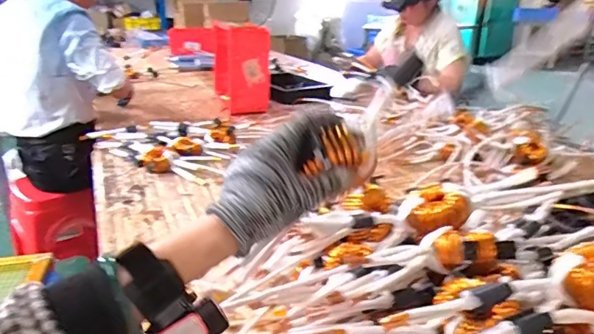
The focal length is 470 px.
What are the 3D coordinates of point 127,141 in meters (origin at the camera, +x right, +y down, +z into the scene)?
(-0.446, -0.066, 1.233)

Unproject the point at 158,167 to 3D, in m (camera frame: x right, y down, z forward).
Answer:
(-0.327, 0.002, 1.105)

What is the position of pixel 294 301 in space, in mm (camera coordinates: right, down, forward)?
(-3, 158, 550)

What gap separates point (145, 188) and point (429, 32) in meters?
1.473

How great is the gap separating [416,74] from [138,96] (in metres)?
1.103

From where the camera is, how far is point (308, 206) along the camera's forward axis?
37.1 centimetres

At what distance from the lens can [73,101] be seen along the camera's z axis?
1475 mm

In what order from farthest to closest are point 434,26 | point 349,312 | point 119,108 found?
1. point 434,26
2. point 119,108
3. point 349,312

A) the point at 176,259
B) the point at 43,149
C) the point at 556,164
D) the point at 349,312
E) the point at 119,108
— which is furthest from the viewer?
the point at 119,108

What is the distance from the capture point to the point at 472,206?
0.568 meters

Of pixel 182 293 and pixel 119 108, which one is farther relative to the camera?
pixel 119 108

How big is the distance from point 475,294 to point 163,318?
10.09 inches

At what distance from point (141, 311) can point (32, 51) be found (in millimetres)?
1541

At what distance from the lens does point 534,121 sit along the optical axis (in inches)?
51.97

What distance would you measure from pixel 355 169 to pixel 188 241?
0.156 metres

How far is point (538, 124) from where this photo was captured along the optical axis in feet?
4.334

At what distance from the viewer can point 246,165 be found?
14.97 inches

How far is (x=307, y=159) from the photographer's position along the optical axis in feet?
1.296

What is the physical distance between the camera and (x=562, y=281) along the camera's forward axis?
0.408 m

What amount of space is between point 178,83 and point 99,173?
1057 millimetres

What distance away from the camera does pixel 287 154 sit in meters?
0.379

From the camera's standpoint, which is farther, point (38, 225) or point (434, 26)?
point (434, 26)

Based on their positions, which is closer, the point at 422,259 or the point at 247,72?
the point at 422,259
